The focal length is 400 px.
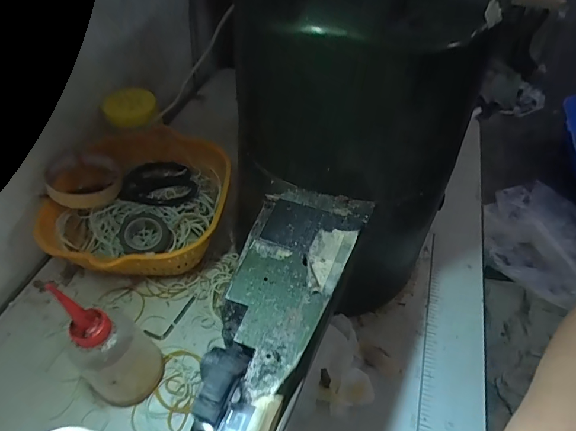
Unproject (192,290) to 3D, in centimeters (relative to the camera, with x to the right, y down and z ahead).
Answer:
(-11.3, 8.9, 46.9)

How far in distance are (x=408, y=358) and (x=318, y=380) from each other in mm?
104

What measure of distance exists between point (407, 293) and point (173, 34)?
558mm

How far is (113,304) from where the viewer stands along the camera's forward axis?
45.2cm

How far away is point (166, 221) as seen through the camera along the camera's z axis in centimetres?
47.8

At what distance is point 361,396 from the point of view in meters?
0.396

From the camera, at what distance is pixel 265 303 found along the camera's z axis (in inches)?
10.31

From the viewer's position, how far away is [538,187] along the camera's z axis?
152.8 cm

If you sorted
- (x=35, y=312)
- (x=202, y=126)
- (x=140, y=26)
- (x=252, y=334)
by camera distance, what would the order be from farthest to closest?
(x=202, y=126) → (x=140, y=26) → (x=35, y=312) → (x=252, y=334)

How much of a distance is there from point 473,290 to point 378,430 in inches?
8.11

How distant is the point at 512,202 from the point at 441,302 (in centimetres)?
119.4

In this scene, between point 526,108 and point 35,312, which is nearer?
point 35,312

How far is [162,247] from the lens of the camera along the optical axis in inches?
18.06

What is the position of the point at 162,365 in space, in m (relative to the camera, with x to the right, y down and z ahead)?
(-0.129, 0.155, 0.409)

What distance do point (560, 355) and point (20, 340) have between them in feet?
1.608

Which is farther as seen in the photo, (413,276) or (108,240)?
(413,276)

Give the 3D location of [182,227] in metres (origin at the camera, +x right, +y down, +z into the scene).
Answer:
(-0.126, 0.015, 0.474)

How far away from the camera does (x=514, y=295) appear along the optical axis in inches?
50.32

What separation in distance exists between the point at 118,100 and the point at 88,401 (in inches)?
14.75

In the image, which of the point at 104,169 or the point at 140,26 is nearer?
the point at 104,169

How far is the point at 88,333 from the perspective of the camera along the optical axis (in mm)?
316

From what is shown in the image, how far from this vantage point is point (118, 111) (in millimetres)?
539

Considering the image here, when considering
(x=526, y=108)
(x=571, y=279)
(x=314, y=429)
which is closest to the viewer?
(x=314, y=429)
